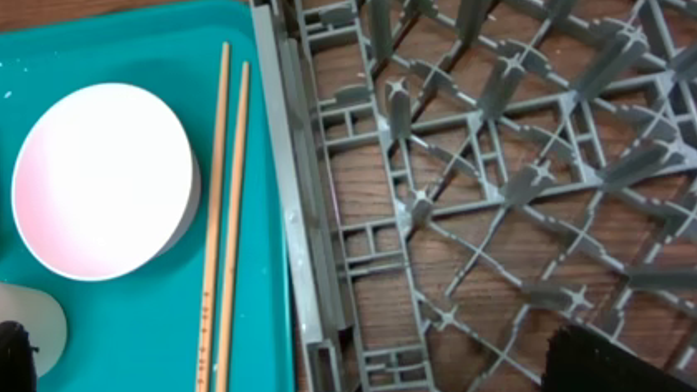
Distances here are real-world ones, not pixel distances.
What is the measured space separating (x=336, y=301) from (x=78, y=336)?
0.190 m

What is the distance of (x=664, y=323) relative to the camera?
31.1cm

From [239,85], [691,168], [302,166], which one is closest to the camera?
[302,166]

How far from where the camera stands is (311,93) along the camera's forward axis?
0.337 meters

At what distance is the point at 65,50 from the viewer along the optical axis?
38.0cm

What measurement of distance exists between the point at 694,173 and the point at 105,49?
385 millimetres

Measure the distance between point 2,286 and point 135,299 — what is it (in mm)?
80

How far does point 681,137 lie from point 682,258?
0.220 feet

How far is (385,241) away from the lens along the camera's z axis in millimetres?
328

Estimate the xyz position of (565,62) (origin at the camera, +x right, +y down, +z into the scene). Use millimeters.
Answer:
(131, -82, 339)

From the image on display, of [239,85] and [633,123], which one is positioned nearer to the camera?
[633,123]

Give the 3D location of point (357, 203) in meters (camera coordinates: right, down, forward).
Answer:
(0.005, 0.004, 0.338)

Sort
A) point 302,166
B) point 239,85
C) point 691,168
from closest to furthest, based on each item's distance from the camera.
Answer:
point 302,166, point 691,168, point 239,85

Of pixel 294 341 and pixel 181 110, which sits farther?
pixel 181 110

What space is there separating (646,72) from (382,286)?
0.195 meters

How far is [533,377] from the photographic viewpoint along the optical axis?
0.306 meters

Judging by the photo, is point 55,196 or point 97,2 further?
point 97,2

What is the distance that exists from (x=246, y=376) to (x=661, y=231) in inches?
9.82

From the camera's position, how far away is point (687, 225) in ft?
0.949

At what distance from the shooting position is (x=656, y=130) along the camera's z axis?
0.301 metres

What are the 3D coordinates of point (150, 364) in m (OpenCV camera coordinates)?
(-0.126, 0.107, 0.338)

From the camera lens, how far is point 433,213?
32.2 centimetres

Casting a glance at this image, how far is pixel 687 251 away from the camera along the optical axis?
0.309 meters
